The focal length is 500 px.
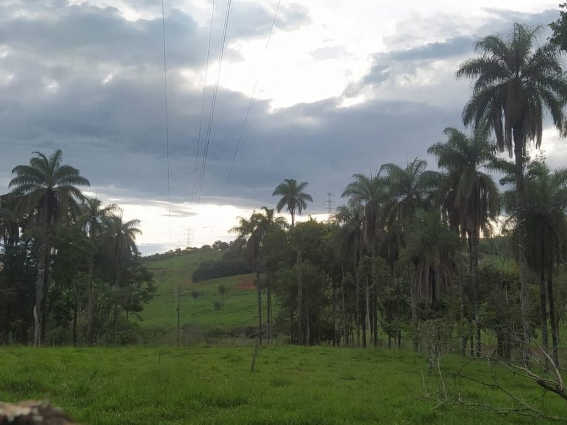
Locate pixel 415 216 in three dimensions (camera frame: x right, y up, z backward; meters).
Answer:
(9.38, -0.25, -35.04)

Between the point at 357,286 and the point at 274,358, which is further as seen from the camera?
the point at 357,286

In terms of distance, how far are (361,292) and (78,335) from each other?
32983 mm

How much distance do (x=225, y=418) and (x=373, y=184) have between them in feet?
118

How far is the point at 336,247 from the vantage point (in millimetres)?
50202

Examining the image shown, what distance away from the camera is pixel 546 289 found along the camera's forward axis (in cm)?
3862

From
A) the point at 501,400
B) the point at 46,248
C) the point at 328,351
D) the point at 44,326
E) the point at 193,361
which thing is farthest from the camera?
the point at 44,326

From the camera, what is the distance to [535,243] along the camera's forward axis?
30568mm

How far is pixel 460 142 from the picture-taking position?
3476 centimetres

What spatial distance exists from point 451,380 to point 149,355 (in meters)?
14.9

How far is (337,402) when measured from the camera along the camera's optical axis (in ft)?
40.5

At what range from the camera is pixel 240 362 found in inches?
911

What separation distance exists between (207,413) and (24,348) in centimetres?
2114

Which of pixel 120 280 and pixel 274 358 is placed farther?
pixel 120 280

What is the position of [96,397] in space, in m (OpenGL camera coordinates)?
(-4.54, -4.52, -12.47)

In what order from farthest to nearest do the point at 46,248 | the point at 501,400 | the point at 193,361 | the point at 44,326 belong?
the point at 44,326, the point at 46,248, the point at 193,361, the point at 501,400

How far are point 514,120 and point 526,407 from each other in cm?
2317

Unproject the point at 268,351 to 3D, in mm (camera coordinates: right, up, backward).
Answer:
(-936, -8760, -31681)

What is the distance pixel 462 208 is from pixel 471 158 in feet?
12.0

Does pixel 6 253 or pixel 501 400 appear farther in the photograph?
pixel 6 253

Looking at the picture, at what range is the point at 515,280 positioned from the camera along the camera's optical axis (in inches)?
1624

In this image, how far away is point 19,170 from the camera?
129ft

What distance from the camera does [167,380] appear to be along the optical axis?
1419 centimetres
